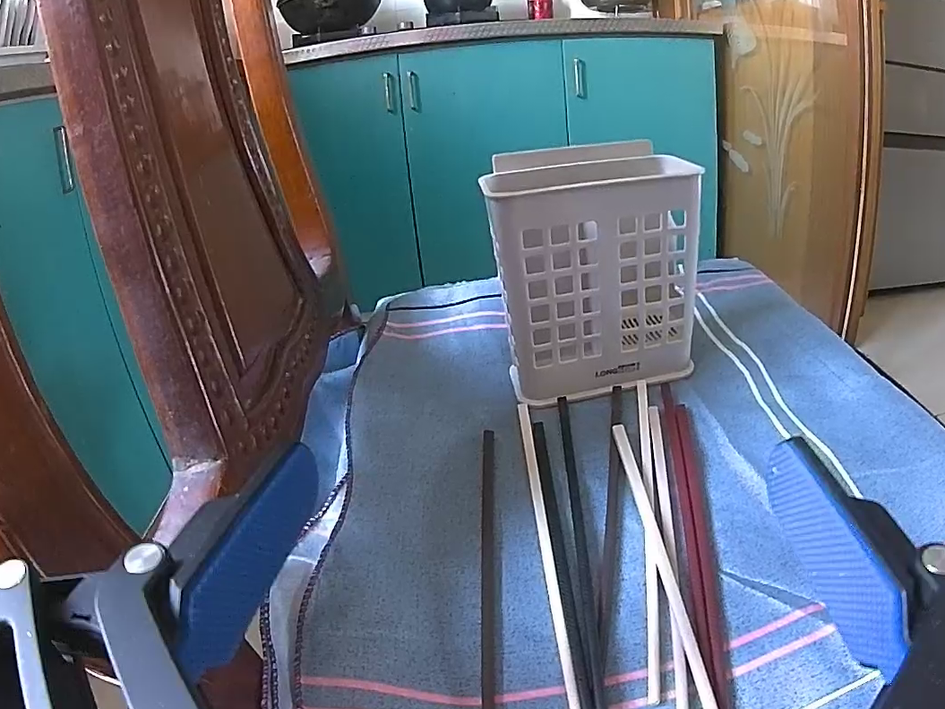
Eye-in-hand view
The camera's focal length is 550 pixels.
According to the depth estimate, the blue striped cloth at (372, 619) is 203 mm from the camera.
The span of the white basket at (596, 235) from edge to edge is 133 mm.
